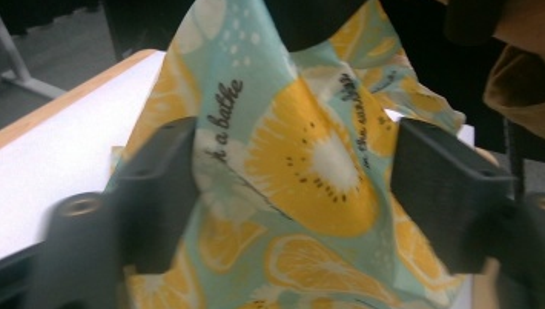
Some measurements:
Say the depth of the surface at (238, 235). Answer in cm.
11.4 centimetres
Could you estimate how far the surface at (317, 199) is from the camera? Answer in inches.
3.8 inches
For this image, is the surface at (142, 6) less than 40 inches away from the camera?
no
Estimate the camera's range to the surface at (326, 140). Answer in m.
0.089 metres
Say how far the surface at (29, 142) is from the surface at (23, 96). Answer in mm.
1497 millimetres
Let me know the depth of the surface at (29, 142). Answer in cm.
39.5 centimetres
